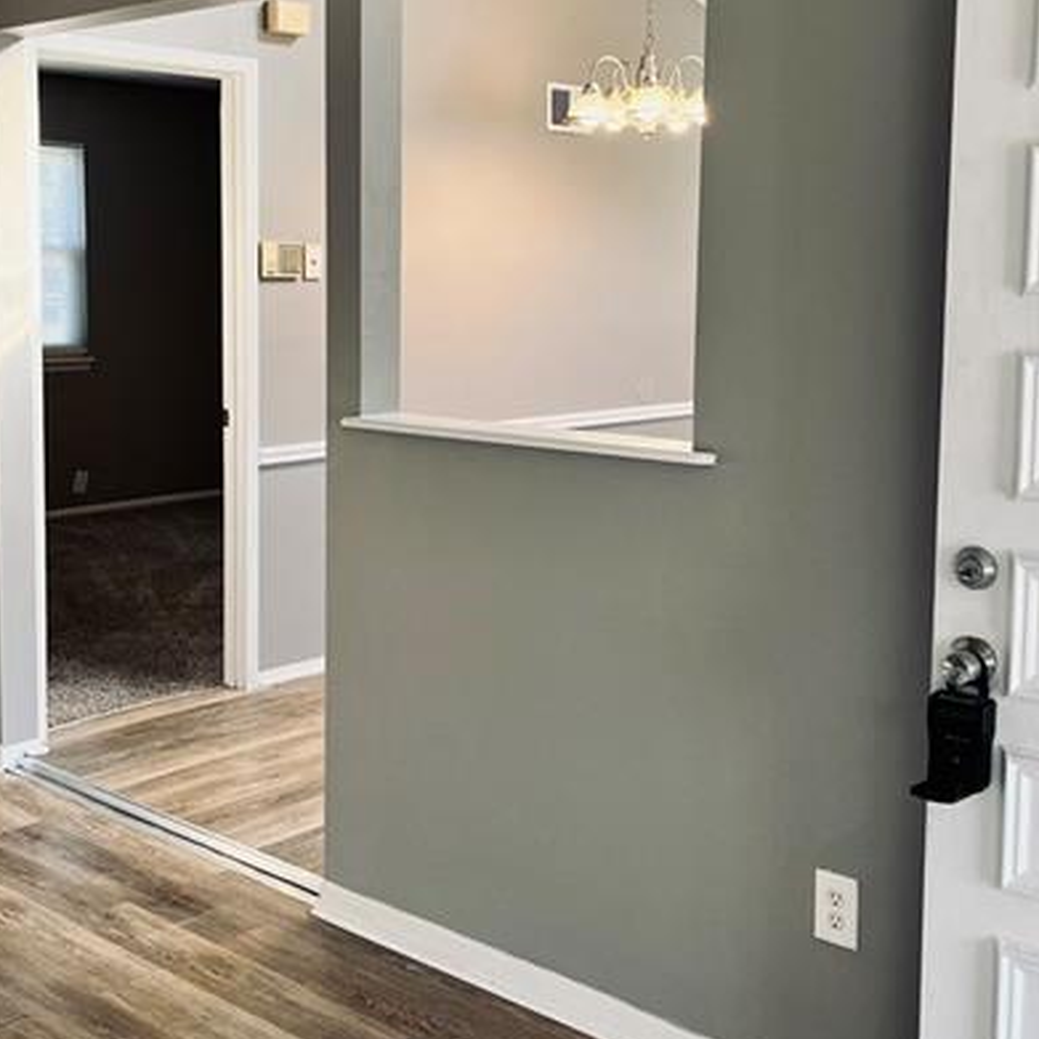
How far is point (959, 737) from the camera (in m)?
2.180
